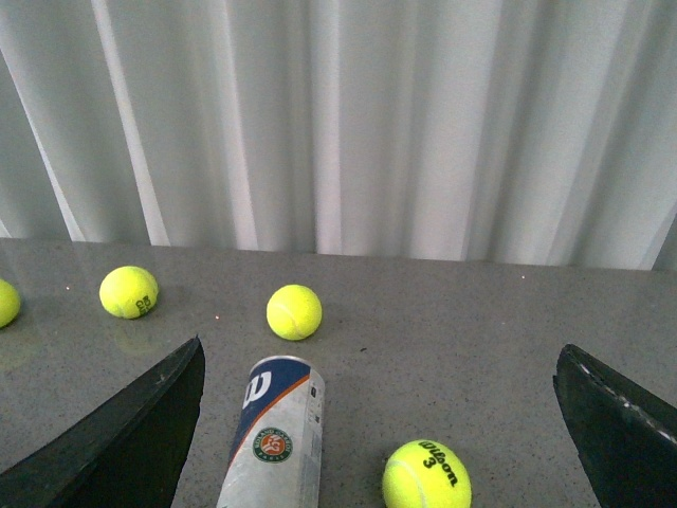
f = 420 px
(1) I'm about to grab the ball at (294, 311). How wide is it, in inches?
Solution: 2.7 inches
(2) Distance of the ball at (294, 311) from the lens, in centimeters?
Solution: 50.0 centimeters
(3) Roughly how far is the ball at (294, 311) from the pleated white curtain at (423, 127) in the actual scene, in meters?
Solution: 0.332 meters
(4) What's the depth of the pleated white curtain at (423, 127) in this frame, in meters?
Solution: 0.617 meters
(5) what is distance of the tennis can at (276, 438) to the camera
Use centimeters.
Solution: 32.8 centimeters
